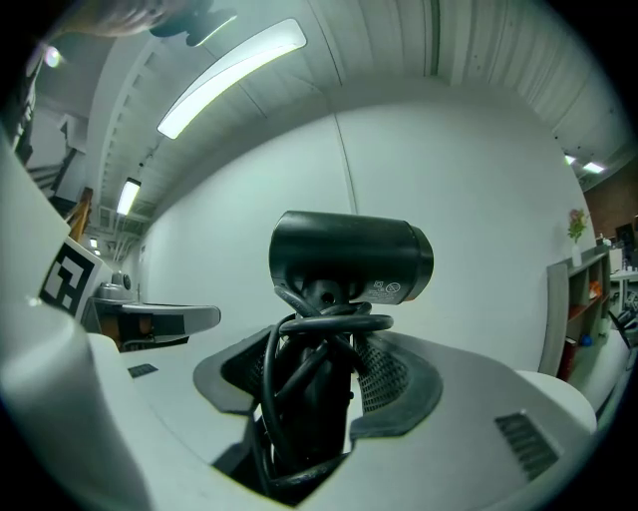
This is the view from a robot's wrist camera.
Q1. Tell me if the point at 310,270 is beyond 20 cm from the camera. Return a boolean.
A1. False

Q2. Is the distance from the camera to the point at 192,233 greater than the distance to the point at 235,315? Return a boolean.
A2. True

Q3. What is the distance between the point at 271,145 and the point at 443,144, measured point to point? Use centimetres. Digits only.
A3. 107.1

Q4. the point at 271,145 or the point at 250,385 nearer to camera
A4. point at 250,385

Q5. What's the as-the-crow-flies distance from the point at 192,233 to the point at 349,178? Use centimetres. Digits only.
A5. 137.6

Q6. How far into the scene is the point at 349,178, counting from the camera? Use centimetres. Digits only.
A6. 67.5

